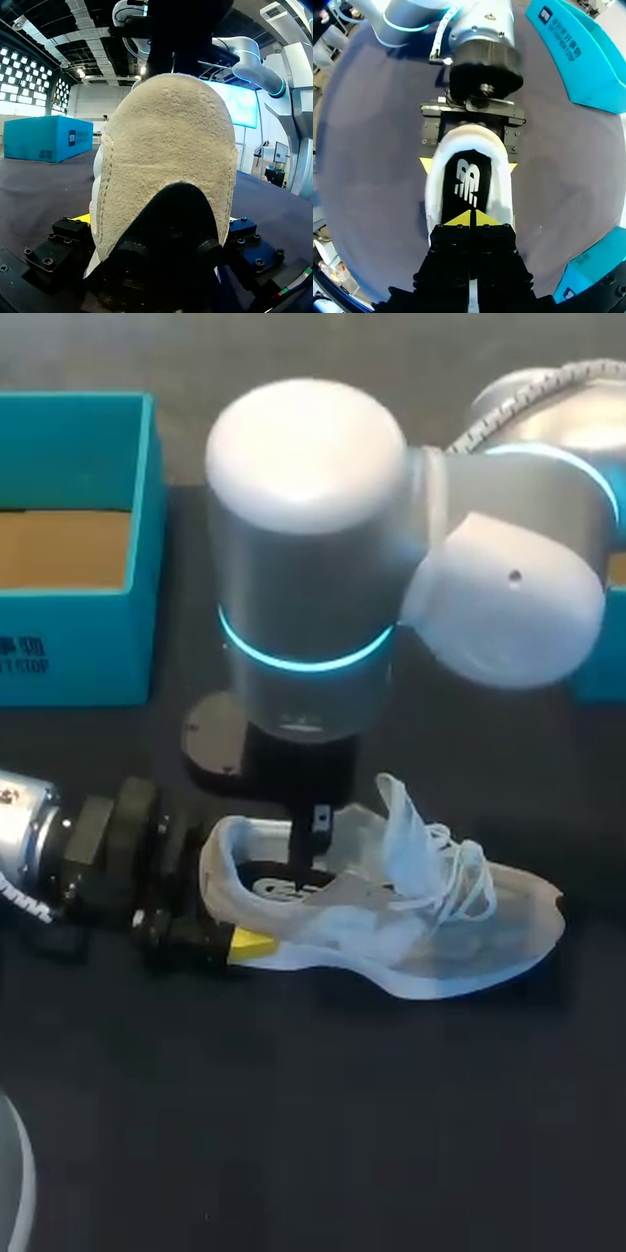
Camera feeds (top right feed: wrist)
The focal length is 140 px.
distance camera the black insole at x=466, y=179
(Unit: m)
0.167 m

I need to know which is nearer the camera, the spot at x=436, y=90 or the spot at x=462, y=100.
the spot at x=462, y=100

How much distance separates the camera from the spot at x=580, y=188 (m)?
0.218 m

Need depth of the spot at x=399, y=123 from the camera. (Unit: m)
0.203 m

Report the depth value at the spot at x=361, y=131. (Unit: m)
0.198 m

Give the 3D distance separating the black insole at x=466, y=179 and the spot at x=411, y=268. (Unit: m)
0.229 m

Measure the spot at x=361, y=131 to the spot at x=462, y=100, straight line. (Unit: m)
0.204 m

